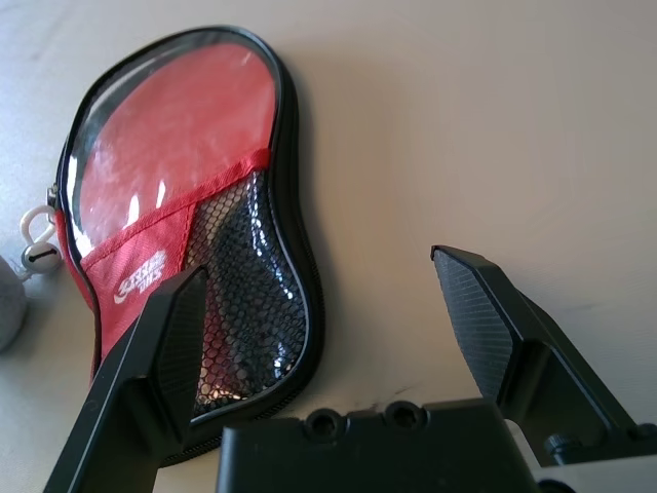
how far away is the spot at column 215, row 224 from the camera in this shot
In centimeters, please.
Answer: 20.1
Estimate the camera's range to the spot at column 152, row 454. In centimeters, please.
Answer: 8.6
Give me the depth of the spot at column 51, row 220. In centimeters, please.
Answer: 25.9
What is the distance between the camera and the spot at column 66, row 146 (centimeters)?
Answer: 26.8
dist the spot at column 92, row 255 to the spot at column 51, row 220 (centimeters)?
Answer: 5.9
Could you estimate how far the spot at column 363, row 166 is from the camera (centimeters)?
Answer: 21.2
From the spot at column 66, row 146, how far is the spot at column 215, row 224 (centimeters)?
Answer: 14.7
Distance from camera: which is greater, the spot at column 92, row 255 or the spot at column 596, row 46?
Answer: spot at column 92, row 255
